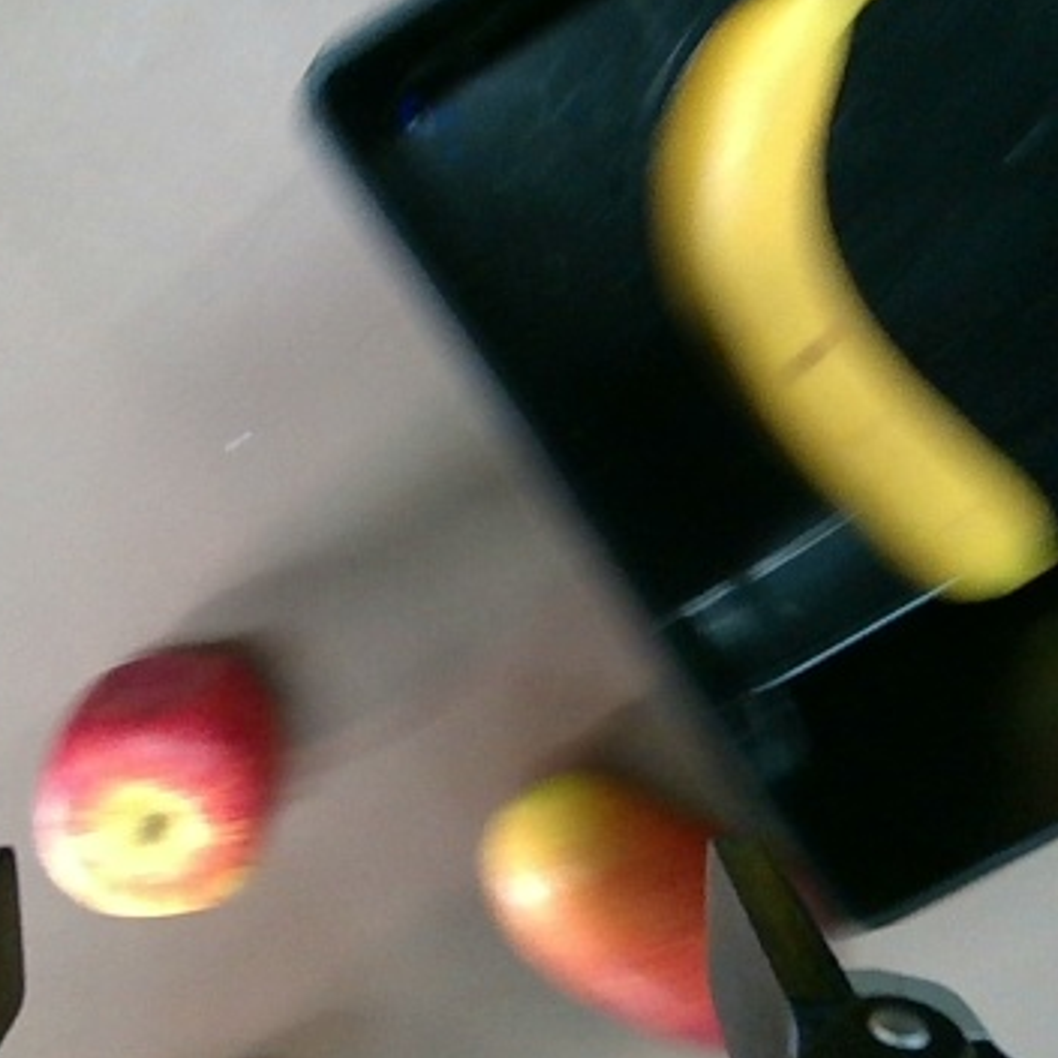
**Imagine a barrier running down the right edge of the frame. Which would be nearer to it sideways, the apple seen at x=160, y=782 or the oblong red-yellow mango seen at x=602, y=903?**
The oblong red-yellow mango

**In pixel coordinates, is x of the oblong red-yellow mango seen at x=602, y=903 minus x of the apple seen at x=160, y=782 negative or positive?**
Positive

